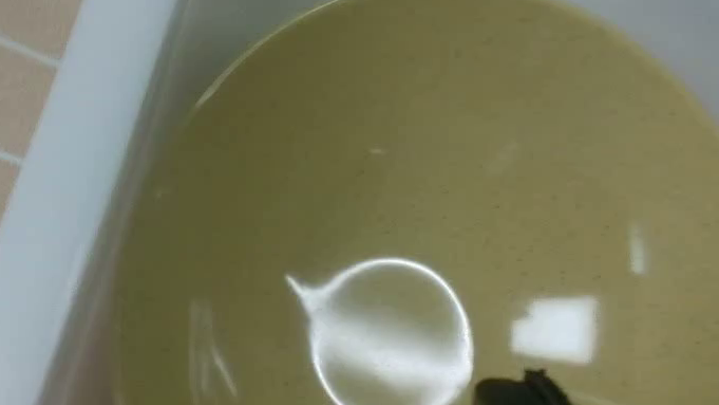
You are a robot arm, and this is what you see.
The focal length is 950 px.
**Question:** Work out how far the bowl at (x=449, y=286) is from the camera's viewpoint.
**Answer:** 36.8 cm

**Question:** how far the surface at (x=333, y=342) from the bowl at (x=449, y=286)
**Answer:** 5.2 cm

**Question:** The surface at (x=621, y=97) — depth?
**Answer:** 34.2 cm

